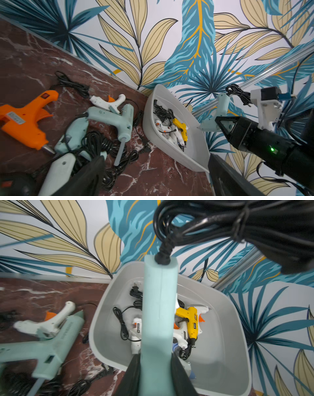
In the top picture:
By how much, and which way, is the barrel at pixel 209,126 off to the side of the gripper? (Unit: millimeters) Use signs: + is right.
167
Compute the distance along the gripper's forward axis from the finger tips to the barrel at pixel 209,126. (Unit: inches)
8.4
